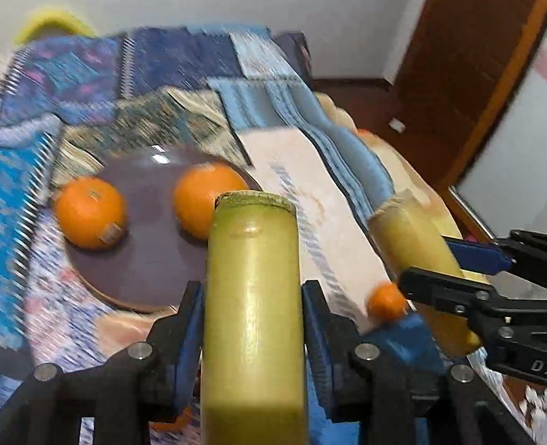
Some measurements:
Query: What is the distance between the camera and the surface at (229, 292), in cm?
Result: 9.6 centimeters.
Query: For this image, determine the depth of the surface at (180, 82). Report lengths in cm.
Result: 44.6 centimeters.
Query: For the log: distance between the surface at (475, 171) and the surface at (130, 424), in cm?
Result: 146.0 centimeters.
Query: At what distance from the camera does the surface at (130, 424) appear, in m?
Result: 0.051 meters.
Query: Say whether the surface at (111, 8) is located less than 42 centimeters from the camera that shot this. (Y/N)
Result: N.
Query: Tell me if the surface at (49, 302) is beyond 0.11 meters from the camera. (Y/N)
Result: Y.
